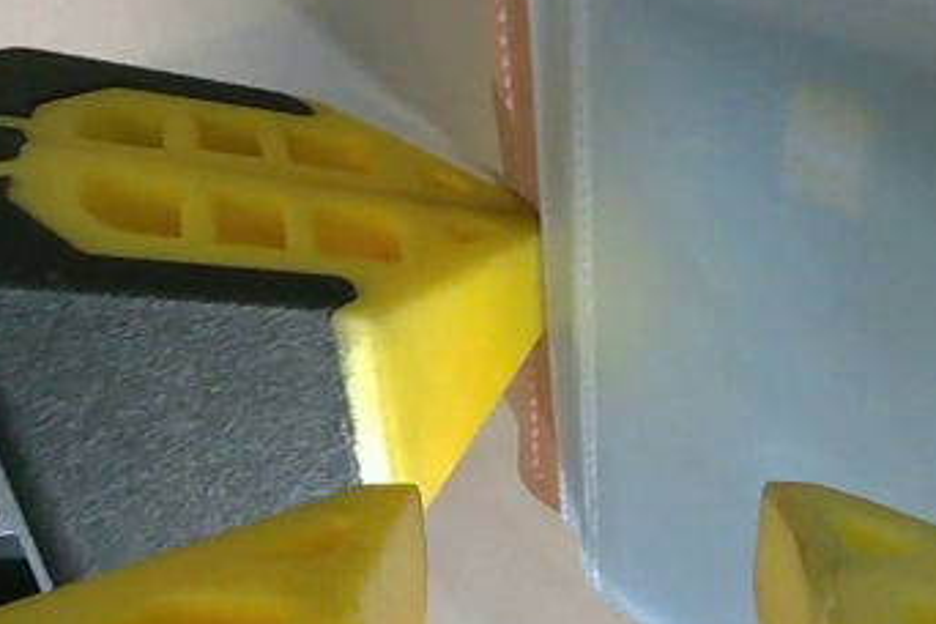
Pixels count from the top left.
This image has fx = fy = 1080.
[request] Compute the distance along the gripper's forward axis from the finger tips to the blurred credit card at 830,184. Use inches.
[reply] 0.5 inches
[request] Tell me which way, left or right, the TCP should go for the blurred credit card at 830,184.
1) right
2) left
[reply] 1)
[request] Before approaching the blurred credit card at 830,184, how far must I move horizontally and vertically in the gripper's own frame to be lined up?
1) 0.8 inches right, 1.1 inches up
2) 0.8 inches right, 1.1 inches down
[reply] 1)
